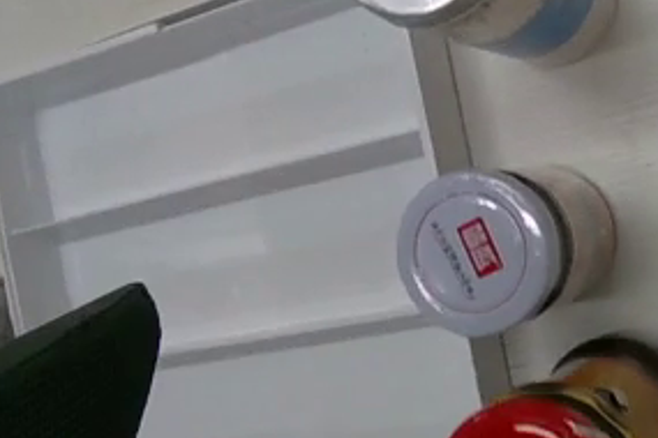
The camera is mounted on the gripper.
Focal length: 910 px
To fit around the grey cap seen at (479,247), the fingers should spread 2.5 inches.
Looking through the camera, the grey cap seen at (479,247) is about 12.9 inches away.
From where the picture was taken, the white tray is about 18.9 inches away.
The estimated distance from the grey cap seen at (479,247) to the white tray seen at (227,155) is 8.0 inches.
